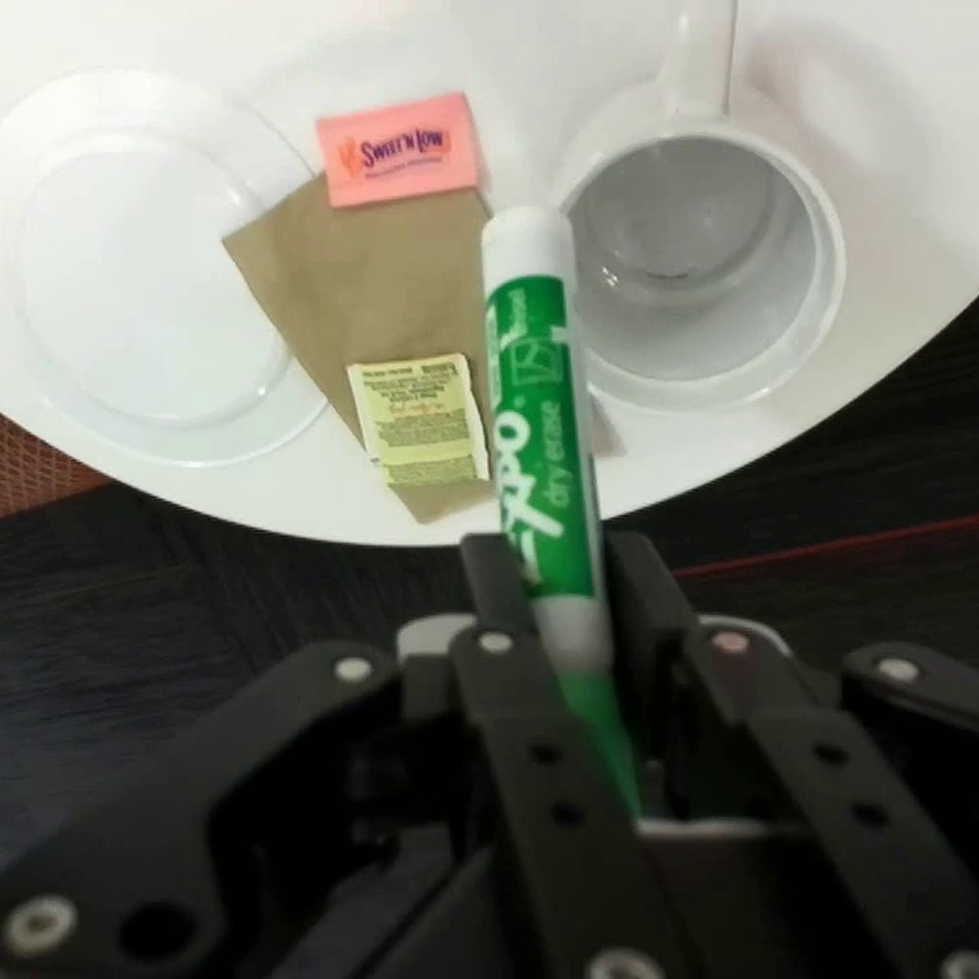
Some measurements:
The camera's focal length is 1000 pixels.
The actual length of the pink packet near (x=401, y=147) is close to 61 mm.
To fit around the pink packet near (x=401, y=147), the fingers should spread 34 mm.
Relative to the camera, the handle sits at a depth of 271 mm.
